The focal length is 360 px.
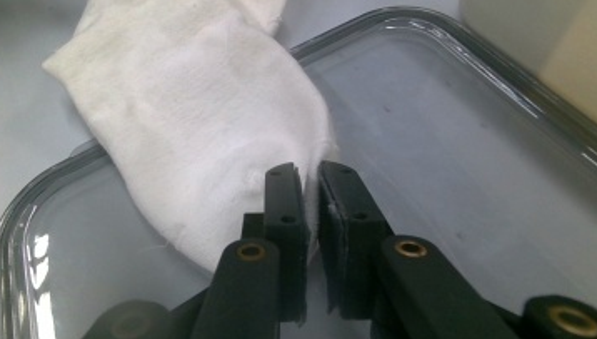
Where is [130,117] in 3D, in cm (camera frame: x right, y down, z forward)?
(-6.2, -1.9, 13.0)

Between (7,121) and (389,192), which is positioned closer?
(389,192)

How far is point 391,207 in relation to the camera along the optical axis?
0.401 feet

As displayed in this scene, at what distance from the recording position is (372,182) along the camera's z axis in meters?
0.13

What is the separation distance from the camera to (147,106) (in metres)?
0.13

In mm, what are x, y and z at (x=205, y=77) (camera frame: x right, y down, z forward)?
(-35, -35, 135)

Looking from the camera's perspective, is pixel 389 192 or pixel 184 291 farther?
pixel 389 192

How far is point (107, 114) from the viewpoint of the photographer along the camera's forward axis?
13.2 centimetres

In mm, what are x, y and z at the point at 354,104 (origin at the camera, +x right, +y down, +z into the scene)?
(22, -26, 145)

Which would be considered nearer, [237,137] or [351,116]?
[237,137]

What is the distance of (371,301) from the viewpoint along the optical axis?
7.6cm

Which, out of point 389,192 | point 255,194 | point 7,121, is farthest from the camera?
point 7,121

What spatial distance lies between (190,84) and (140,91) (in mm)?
20

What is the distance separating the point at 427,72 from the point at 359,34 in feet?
0.12

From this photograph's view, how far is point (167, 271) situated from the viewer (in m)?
0.12

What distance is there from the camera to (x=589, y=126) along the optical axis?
127mm

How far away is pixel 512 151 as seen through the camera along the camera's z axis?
0.421 feet

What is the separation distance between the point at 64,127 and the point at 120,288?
3.34 inches

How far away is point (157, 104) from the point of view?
0.13 metres

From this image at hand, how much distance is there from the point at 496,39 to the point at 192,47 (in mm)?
120

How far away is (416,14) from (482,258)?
0.11m

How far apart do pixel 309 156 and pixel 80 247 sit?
0.293 feet

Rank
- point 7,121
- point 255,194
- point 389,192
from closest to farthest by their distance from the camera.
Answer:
point 255,194 < point 389,192 < point 7,121
